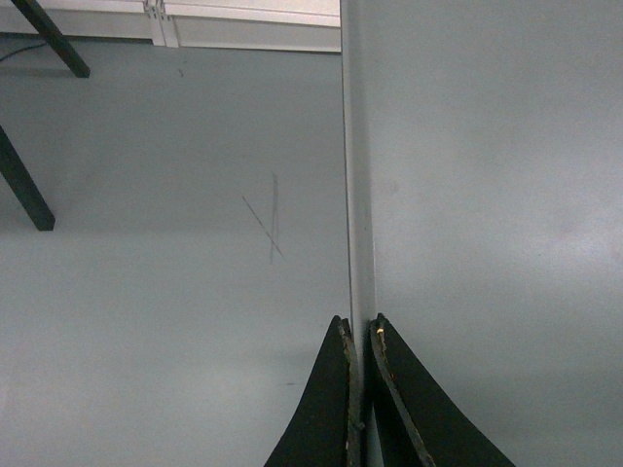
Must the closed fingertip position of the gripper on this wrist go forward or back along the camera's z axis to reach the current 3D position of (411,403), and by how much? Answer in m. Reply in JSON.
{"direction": "back", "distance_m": 0.030}

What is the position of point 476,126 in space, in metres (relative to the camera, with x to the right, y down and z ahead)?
(0.051, -0.037, 0.129)

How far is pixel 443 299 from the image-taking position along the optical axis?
10.7 centimetres

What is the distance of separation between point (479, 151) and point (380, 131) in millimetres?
33

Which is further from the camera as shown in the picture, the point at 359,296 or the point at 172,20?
the point at 172,20

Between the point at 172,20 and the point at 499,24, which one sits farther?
the point at 172,20

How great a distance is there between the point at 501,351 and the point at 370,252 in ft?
0.144

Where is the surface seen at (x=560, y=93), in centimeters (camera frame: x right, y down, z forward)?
(7.8, -4.8, 12.7)

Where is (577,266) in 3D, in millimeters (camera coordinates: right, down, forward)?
(76, 8, 116)

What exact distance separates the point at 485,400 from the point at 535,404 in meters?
0.012

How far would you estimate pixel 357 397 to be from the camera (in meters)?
0.079

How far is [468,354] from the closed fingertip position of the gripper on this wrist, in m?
0.033

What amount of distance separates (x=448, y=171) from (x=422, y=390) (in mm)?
76

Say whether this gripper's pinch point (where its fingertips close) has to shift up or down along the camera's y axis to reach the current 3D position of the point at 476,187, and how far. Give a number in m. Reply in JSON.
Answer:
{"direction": "up", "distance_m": 0.039}

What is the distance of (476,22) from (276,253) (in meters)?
0.905

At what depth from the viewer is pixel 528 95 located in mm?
130

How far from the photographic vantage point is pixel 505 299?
108 millimetres

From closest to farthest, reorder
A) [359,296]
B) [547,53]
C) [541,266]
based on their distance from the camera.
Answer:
[359,296]
[541,266]
[547,53]

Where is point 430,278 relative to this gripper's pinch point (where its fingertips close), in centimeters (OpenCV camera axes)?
(2.2, -1.2, 1.1)

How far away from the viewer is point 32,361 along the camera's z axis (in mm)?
869

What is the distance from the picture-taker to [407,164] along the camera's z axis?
0.125 metres

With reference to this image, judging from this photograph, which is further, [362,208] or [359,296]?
[362,208]

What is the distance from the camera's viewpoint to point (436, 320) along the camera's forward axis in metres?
0.108

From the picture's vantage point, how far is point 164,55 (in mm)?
1314

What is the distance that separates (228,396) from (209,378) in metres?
0.065

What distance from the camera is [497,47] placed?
13.9 centimetres

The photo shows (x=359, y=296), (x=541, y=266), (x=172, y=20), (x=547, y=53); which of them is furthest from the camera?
(x=172, y=20)
